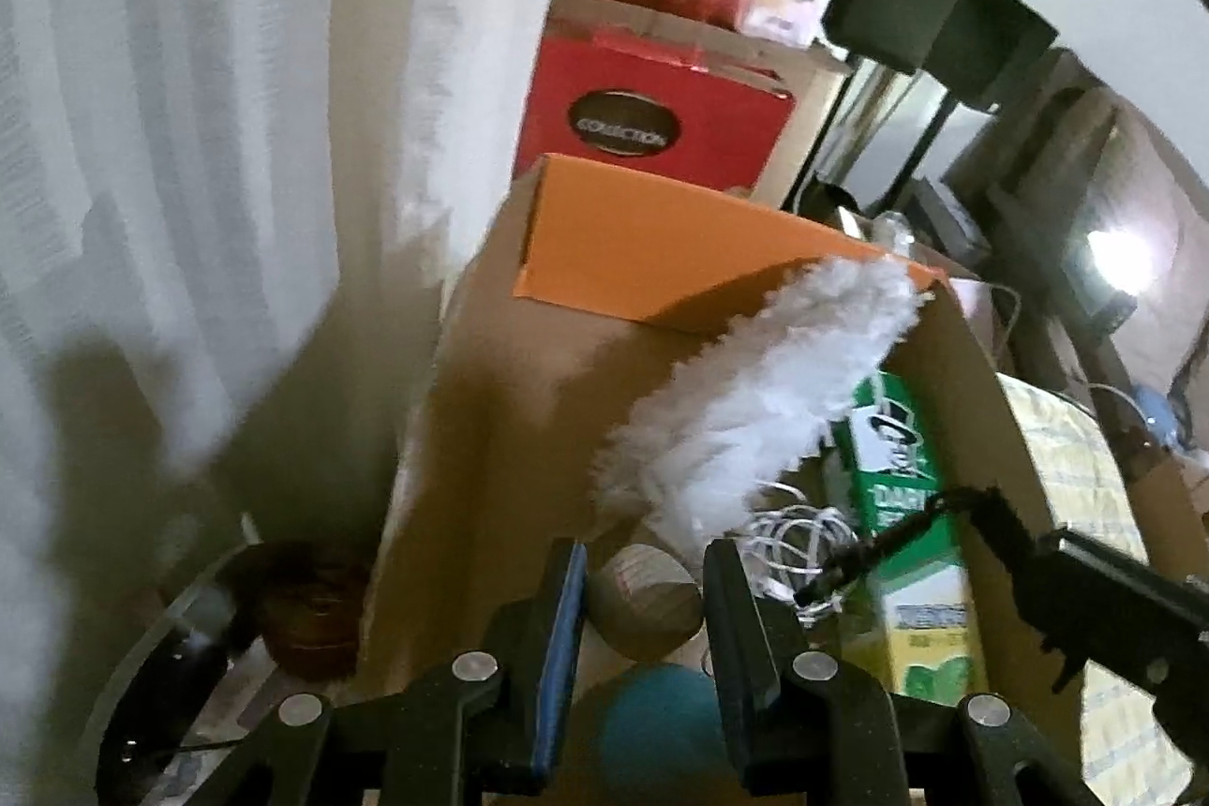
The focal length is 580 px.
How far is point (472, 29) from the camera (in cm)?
20.9
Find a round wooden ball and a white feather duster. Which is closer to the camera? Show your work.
Round wooden ball: at (647, 596), depth ≈ 10.9 cm
White feather duster: at (768, 408), depth ≈ 22.7 cm
Depths: 10.9 < 22.7
Closer to the camera: round wooden ball
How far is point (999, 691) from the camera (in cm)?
21.0
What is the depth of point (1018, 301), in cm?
81.2
